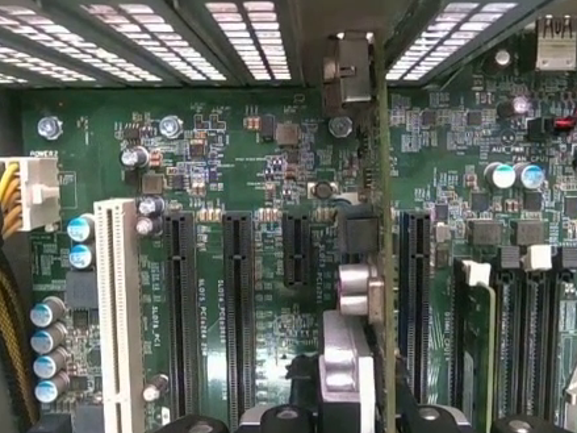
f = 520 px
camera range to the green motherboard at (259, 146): 18.2 centimetres
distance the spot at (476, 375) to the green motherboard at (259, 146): 10.5 centimetres
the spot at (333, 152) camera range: 18.1 centimetres
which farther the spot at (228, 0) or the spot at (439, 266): The spot at (439, 266)
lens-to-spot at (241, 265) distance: 18.2 centimetres
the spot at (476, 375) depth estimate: 16.4 centimetres
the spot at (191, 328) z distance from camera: 18.7 centimetres
